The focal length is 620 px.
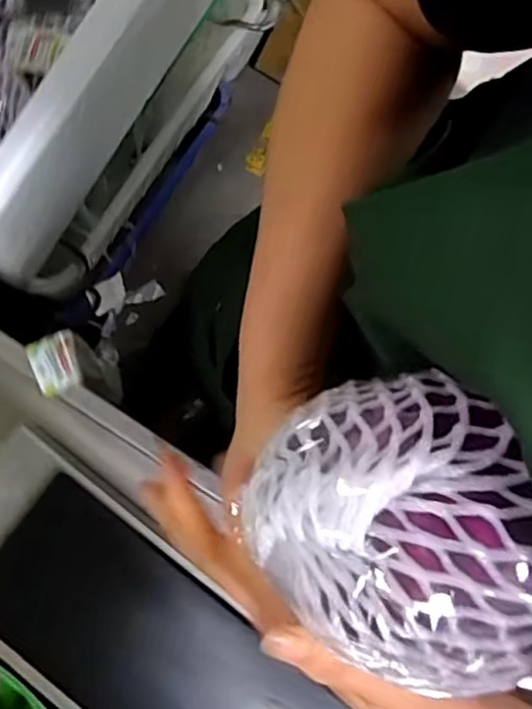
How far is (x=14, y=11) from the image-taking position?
0.588m

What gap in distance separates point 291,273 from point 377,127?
8.3 cm

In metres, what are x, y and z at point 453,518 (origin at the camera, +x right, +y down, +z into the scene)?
(0.053, 0.050, 0.217)

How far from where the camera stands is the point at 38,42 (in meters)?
0.547

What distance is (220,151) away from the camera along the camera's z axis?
1478mm

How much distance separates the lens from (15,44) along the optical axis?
0.548 metres

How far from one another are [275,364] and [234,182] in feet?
4.131

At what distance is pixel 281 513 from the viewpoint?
0.770ft

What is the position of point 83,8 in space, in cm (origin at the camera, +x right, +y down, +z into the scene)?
(-19.6, -37.1, 61.0)

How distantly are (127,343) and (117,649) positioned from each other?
0.882m

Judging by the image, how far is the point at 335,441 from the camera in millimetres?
240

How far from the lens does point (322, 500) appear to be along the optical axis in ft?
0.757

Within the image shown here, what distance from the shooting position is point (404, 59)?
1.005 feet

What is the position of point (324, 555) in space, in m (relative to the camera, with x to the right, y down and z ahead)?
(0.016, 0.068, 0.228)

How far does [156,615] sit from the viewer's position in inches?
21.39

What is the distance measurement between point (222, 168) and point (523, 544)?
1380mm

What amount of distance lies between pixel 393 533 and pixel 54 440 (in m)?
0.442
